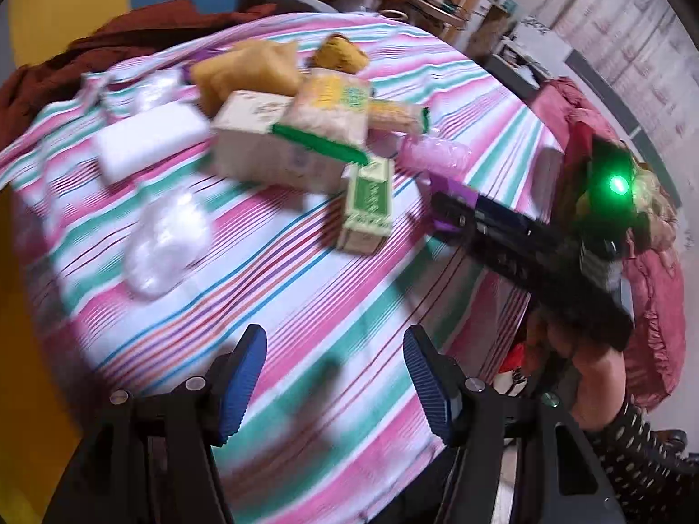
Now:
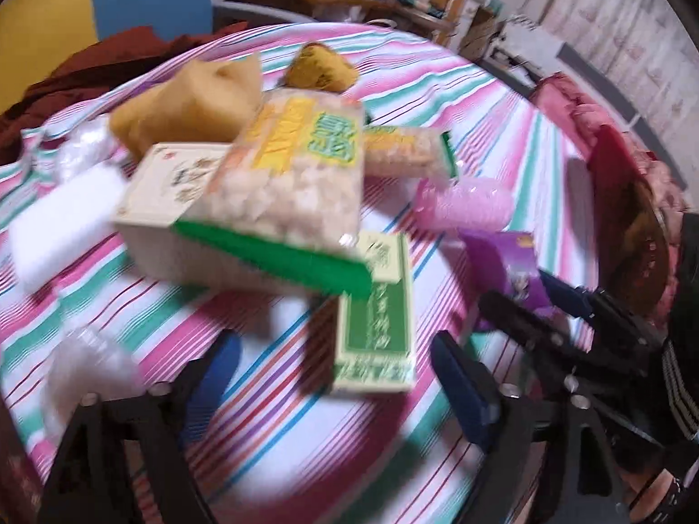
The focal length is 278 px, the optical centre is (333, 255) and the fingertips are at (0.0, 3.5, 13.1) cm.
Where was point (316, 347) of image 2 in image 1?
[331, 219]
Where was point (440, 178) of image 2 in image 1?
[416, 134]
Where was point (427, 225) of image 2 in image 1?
[407, 165]
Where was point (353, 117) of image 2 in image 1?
[365, 90]
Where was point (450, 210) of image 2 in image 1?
[422, 155]
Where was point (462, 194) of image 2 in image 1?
[430, 145]
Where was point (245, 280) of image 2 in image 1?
[288, 178]
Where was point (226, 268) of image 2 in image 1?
[278, 169]
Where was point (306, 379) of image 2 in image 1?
[324, 237]
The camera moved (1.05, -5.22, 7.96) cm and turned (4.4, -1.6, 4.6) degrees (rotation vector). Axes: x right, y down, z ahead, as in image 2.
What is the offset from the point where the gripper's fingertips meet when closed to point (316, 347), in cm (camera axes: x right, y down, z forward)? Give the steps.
In image 1: (331, 219)
Lens distortion: small
Corrected for the turn = (331, 219) rotated by (-4.4, 1.6, -4.6) degrees = (337, 240)
Disparity in y = 240 - 347 = -107 px
Pixels from centre = 240 - 255 = -15 px
Depth = (focal length * move down - pixels from centre * move ahead) / disparity = (278 * (-5.22) - (-15) * 7.96) / (-107) = (-1451.16 - (-119.4)) / (-107) = -1331.76 / (-107) = 12.4 cm
Right of the camera ≈ -0.8 cm
Down from the camera ≈ 4.3 cm
From the fingertips = (right, down, depth) - fingertips = (-0.8, 4.3, 12.4) - (0.0, 3.5, 13.1) = (-0.8, 0.8, -0.7) cm
Between the fingers? yes
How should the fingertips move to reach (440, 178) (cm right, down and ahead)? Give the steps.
In image 1: (416, 134)
Lens distortion: too large to triangulate
Estimated depth ≈ 14.8 cm
Right of the camera ≈ 6.1 cm
Down from the camera ≈ -4.4 cm
From the fingertips = (right, down, depth) - fingertips = (6.1, -4.4, 14.8) - (0.0, 3.5, 13.1) = (6.1, -7.9, 1.7) cm
Between the fingers? no
